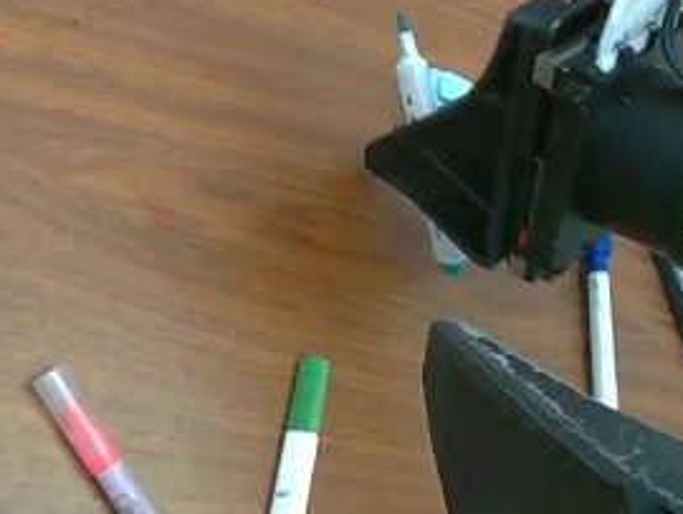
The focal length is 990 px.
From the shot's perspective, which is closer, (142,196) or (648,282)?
(142,196)

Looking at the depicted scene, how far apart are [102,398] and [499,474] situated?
0.251 m

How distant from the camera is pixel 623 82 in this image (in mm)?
321

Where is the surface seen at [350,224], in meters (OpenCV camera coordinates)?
(0.003, -0.014, 0.430)

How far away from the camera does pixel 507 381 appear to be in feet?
0.397

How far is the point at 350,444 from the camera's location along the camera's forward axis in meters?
0.400

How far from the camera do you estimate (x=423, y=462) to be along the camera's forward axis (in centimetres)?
41.7

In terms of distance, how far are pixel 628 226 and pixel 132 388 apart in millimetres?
178

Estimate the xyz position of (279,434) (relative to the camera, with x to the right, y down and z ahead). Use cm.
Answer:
(-2.5, 6.7, 38.4)

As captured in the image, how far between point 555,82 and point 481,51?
7.95 inches

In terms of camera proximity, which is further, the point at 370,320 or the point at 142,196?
the point at 370,320

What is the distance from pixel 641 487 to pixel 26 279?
0.945 feet

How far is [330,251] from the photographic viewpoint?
420 millimetres

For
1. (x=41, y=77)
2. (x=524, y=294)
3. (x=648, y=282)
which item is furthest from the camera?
(x=648, y=282)

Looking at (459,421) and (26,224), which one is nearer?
(459,421)

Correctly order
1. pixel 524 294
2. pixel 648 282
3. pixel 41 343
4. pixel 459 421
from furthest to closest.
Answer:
1. pixel 648 282
2. pixel 524 294
3. pixel 41 343
4. pixel 459 421

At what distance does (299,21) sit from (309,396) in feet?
0.563

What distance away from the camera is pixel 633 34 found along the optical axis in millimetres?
319

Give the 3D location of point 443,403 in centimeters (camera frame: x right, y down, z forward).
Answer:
(1.4, 2.0, 14.3)

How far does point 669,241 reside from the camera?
325mm

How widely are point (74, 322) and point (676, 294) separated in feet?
1.027

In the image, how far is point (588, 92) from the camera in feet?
1.011

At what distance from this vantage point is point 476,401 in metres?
0.129
